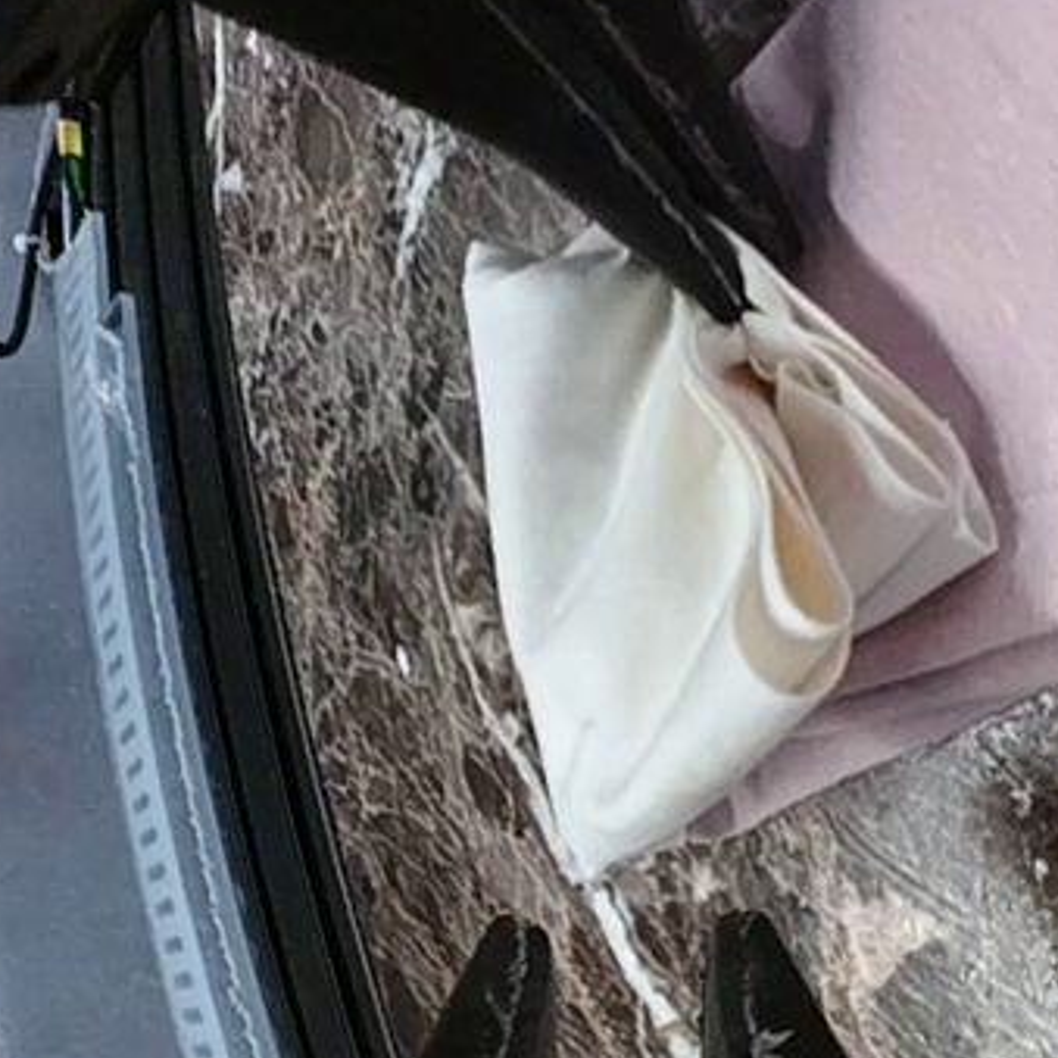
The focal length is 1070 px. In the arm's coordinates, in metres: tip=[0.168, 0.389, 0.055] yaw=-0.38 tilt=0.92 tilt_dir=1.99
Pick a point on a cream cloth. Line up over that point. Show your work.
Cream cloth: pixel (666, 685)
Spot straight below the gripper: (865, 903)
Offset right in the picture ≈ -0.003 m
Offset up in the picture ≈ 0.030 m
Picture right, in the arm's axes = (cos(yaw), sin(yaw)) = (cos(-0.38), sin(-0.38)) = (0.929, -0.371)
Picture up, in the arm's axes = (-sin(yaw), cos(yaw)) = (0.371, 0.929)
Move = offset right · picture right + offset up · picture up = -0.003 · (0.929, -0.371) + 0.030 · (0.371, 0.929) = (0.008, 0.029) m
Goal = tip + move = (0.168, 0.389) + (0.008, 0.029) = (0.176, 0.418) m
Distance to move = √(0.008² + 0.029²) = 0.030 m
Lined up to begin with (within 0.02 m)? 0.030 ≥ 0.02, so no
